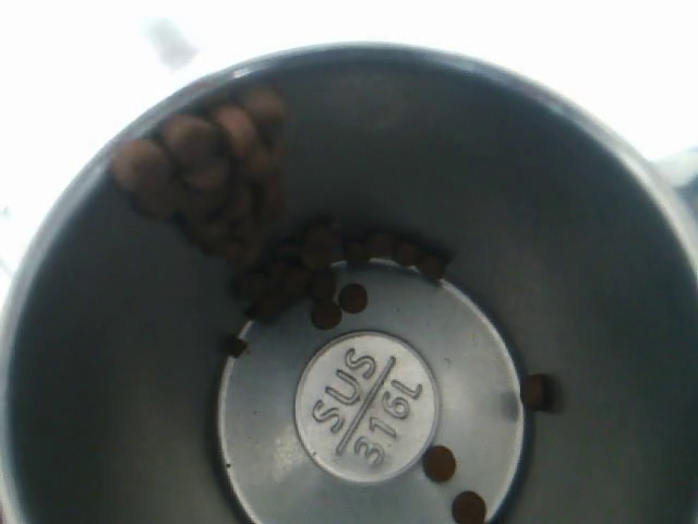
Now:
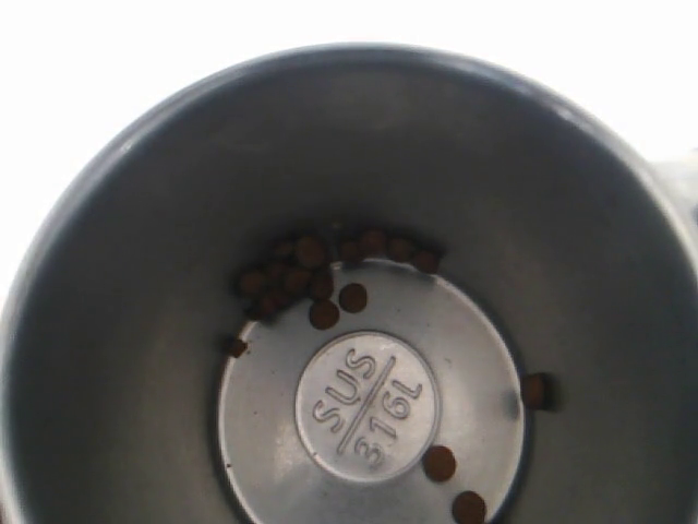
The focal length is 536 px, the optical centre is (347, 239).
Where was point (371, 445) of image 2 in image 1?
moved
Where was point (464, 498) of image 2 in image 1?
on the gripper
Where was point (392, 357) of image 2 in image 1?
moved
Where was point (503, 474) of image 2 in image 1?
on the gripper
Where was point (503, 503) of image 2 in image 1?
on the gripper
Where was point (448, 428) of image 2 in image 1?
moved
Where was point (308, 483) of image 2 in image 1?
on the gripper
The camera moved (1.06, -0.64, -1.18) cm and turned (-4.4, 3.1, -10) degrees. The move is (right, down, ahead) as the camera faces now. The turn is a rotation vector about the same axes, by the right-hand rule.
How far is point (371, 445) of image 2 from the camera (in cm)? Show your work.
In image 1: it moved, so can't triangulate
Estimated depth ≈ 9.2 cm
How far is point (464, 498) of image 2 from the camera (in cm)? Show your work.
In image 1: it moves with the camera, so can't triangulate
Estimated depth ≈ 5.4 cm
